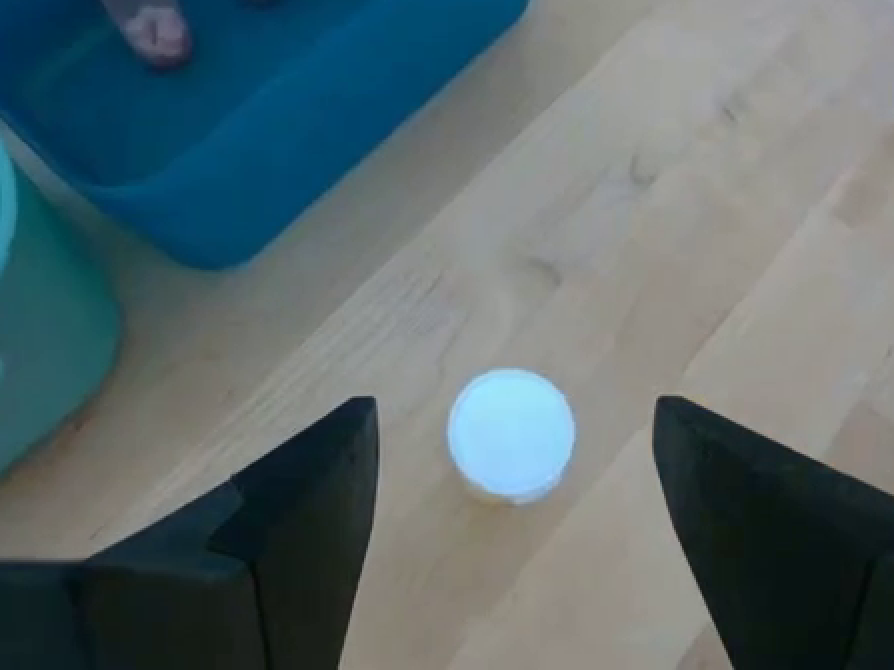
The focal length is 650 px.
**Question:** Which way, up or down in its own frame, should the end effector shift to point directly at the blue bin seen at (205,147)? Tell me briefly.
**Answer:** It's up in the gripper's frame.

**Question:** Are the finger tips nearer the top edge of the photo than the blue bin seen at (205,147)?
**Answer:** No.

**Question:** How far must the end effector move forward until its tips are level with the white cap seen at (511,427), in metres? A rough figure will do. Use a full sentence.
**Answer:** Depth-wise, along the approach, the white cap seen at (511,427) lies in front of the fingers by 0.02 metres.

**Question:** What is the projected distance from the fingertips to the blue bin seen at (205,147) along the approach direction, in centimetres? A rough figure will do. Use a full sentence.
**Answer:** Only counting the approach direction, the blue bin seen at (205,147) is forward of the fingertip plane by 6 centimetres.

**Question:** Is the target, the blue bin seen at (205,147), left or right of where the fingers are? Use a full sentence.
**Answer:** Relative to my fingers, the blue bin seen at (205,147) is on my left.

